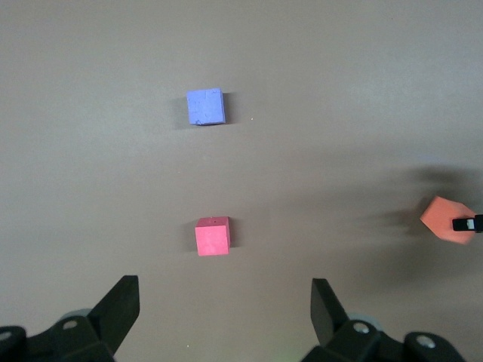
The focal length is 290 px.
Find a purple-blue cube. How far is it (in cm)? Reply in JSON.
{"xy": [205, 106], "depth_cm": 52.0}
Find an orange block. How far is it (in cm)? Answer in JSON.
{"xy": [448, 219], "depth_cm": 54.8}
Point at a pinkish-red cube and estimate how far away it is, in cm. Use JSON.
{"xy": [213, 237], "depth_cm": 56.3}
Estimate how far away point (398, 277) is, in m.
0.632
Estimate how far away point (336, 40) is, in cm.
55.2
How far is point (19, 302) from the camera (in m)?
0.652
